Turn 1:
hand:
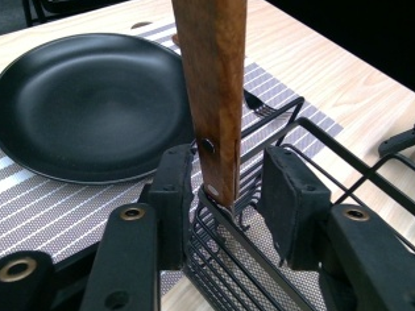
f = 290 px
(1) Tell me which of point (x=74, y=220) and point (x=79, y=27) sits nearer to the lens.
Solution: point (x=74, y=220)
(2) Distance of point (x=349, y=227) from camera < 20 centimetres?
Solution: yes
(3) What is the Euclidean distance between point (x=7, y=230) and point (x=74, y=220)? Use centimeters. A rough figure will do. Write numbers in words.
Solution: five centimetres
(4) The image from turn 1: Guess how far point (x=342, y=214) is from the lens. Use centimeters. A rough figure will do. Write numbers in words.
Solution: seven centimetres
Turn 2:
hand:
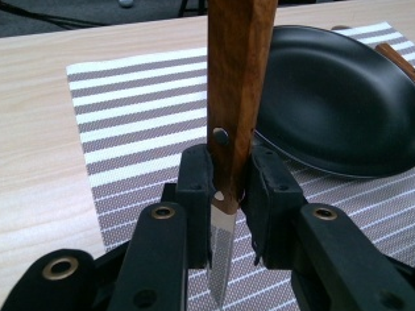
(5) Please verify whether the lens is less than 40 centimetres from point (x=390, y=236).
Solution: yes
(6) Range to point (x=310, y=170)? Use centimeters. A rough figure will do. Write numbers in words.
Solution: twenty-six centimetres
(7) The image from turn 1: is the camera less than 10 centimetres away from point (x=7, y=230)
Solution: no
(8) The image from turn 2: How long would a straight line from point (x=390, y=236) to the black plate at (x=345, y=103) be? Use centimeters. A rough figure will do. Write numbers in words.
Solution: fourteen centimetres
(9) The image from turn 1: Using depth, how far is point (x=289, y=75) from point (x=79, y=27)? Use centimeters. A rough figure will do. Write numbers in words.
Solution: thirty centimetres
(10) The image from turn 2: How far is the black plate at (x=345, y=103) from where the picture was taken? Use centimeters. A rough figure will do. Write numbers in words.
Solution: thirty centimetres
